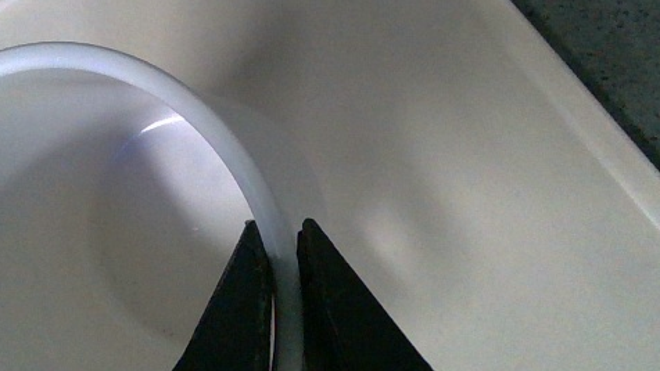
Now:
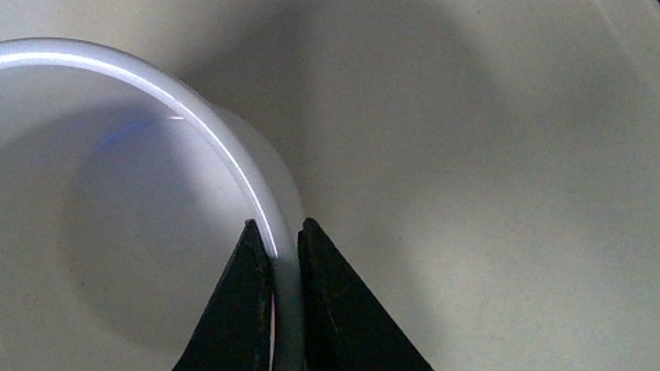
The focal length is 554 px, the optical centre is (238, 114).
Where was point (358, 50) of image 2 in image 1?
[335, 107]
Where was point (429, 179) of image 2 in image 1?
[405, 200]
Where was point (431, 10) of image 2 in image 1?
[386, 69]
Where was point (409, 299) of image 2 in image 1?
[406, 298]
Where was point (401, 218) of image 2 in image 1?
[389, 234]
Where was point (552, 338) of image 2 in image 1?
[520, 311]
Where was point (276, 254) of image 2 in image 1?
on the gripper
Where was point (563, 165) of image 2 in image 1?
[505, 175]
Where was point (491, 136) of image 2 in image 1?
[447, 160]
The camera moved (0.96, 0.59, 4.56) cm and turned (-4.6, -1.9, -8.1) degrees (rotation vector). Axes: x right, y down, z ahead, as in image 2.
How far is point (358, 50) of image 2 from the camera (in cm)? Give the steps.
Match in image 1: (335, 107)
Lens distortion: small
Without the rotation = (335, 107) rotated by (4.6, 1.9, 8.1) degrees = (358, 78)
Shift in y = 78 − 50 = 28 px
Pixels from centre = 78 − 114 = -36 px
Depth = (focal length × move down − pixels from centre × move ahead) / shift = (554 × 0.59 − (-36) × 4.56) / 28 = (326.86 − (-164.16)) / 28 = 491.02 / 28 = 17.5 cm
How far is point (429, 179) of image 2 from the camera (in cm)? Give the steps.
Match in image 1: (405, 200)
Lens distortion: small
Without the rotation = (405, 200) rotated by (4.6, 1.9, 8.1) degrees = (413, 180)
Shift in x = 413 − 429 = -16 px
Pixels from centre = 413 − 238 = 175 px
Depth = (focal length × move right − pixels from centre × move ahead) / shift = (554 × 0.96 − 175 × 4.56) / (-16) = (531.84 − 798) / (-16) = -266.16 / (-16) = 16.6 cm
